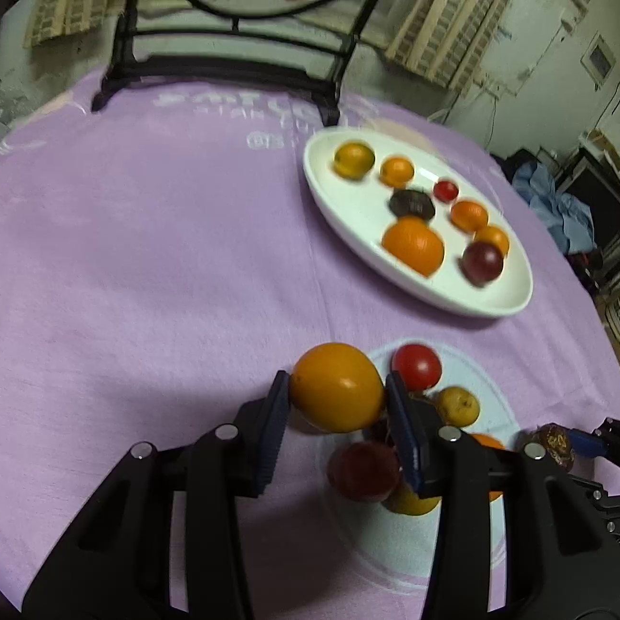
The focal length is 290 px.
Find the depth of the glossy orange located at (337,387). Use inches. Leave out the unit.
3.9
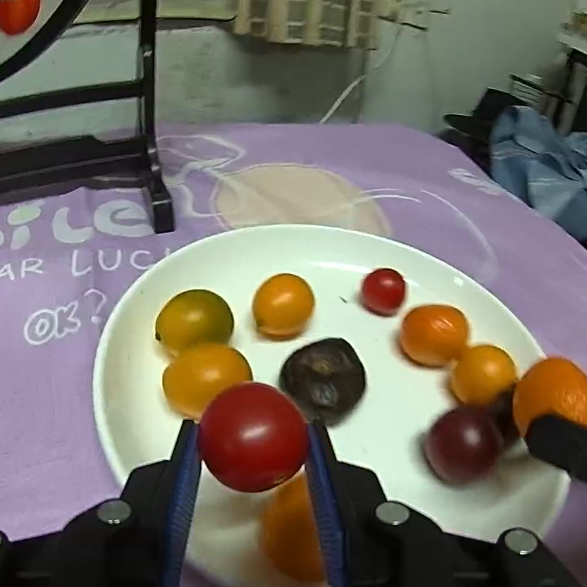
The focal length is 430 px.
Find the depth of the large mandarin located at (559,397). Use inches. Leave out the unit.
5.2
